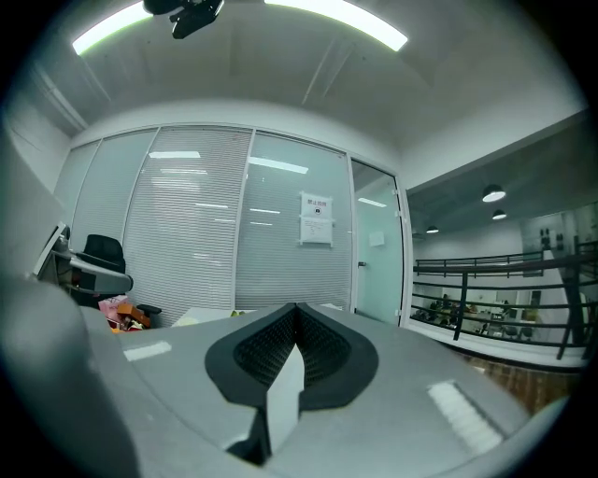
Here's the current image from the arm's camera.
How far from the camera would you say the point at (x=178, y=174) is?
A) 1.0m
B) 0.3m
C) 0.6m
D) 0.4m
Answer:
A
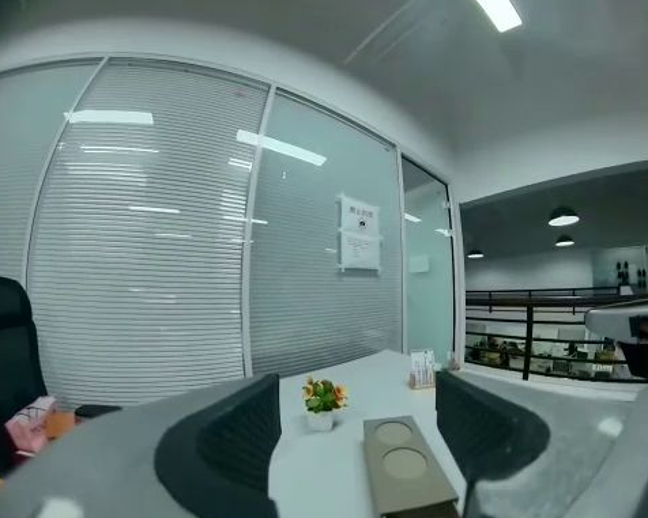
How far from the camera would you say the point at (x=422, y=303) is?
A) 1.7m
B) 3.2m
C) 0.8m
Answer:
A
